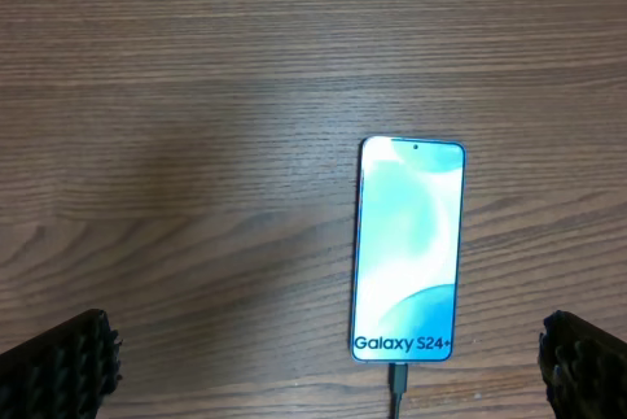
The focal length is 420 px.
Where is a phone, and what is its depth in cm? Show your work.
Position in the image: (412, 179)
Endpoints: (399, 361), (415, 138)
Apparent span = sqrt((415 - 399)^2 + (361 - 138)^2) = 224 px
Physical span: about 15.7 cm
Distance = focal length * physical span / apparent span = 420 * 15.7 / 224 = 29.4 cm
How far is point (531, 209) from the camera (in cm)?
31.6
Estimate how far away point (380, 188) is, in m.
0.29
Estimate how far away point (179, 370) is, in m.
0.29
